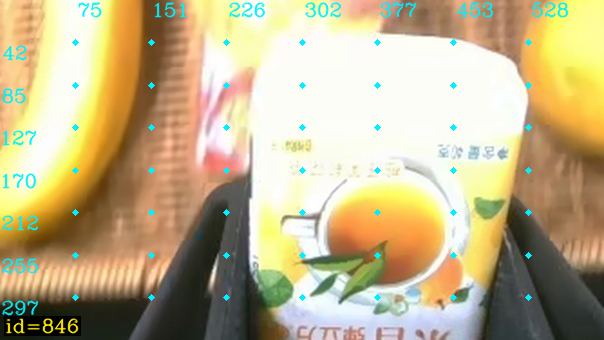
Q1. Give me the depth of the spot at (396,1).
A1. approximately 20.9 cm

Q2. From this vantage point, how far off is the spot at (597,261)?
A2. approximately 18.2 cm

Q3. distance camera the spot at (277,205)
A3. approximately 8.8 cm

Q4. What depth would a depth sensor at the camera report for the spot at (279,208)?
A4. approximately 8.8 cm

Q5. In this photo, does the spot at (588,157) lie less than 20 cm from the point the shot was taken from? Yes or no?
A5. no

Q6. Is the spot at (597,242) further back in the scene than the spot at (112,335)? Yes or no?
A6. no

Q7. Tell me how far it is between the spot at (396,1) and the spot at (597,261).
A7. approximately 11.0 cm

